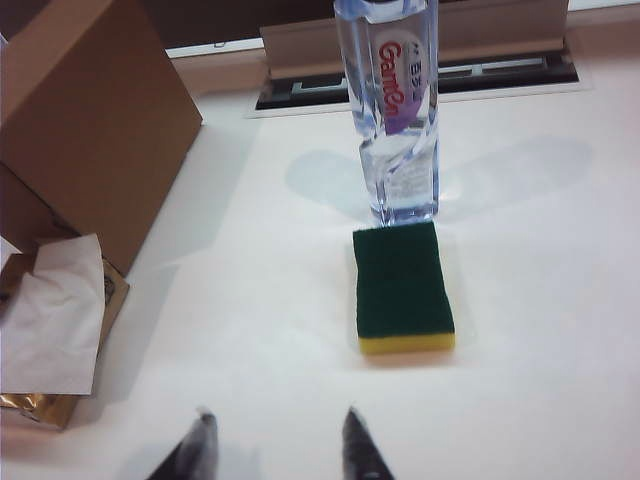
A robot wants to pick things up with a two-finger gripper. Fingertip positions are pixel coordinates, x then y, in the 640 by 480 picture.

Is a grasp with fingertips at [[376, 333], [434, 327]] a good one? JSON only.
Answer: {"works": false, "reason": "too_narrow"}

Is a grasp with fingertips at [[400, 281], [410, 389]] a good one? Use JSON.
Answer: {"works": false, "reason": "finger_hits_object"}

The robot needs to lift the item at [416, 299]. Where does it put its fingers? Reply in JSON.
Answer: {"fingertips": [[347, 296], [455, 284]]}

